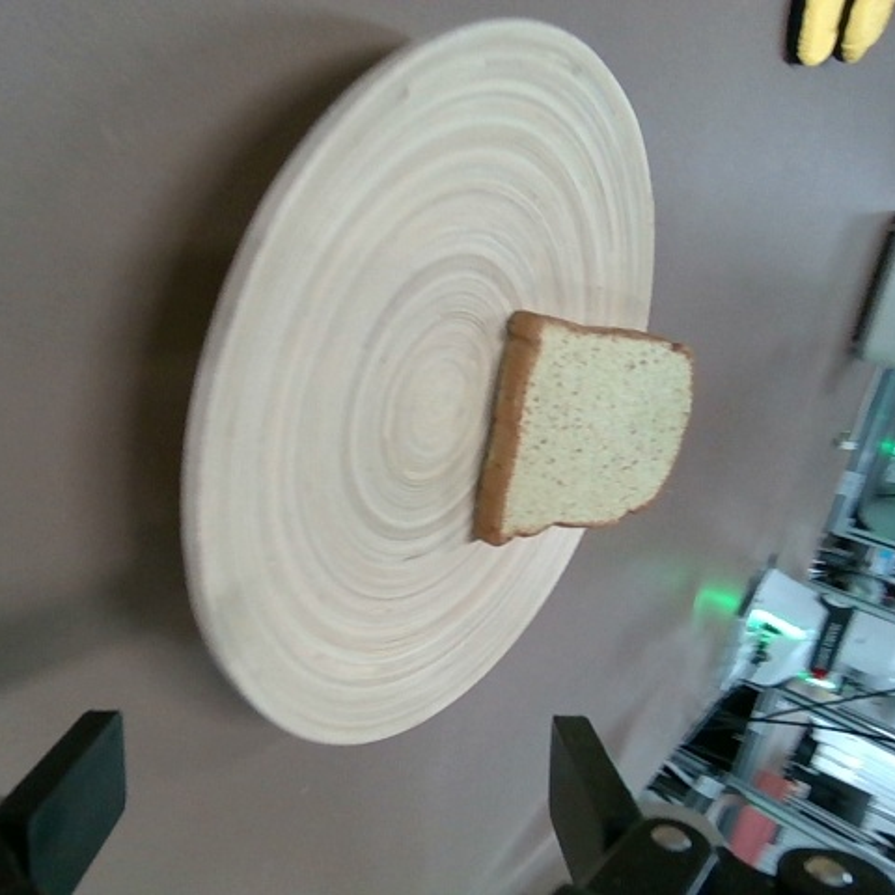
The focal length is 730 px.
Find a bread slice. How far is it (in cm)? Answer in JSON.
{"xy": [593, 399], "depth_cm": 36.8}
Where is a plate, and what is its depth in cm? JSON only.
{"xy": [468, 187], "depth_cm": 27.6}
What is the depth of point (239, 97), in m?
0.21
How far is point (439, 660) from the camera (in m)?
0.36
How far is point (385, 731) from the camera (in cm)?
32.5
